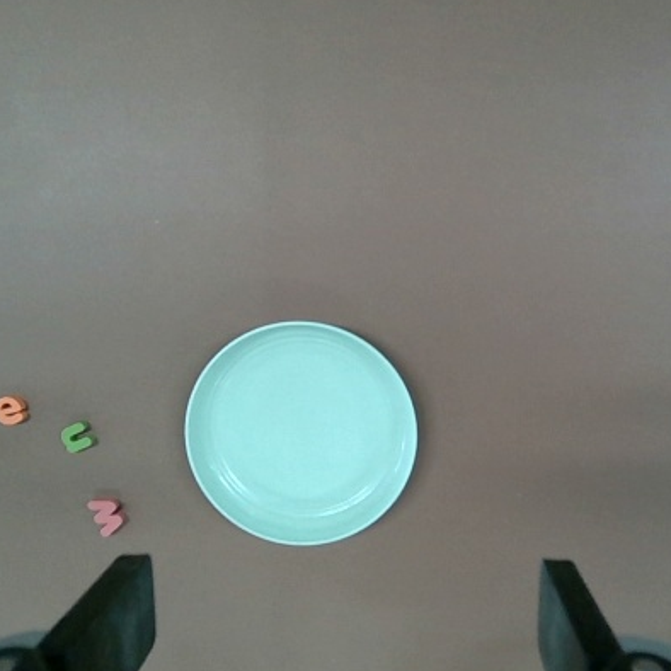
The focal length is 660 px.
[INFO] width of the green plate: 200mm
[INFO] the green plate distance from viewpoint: 585mm
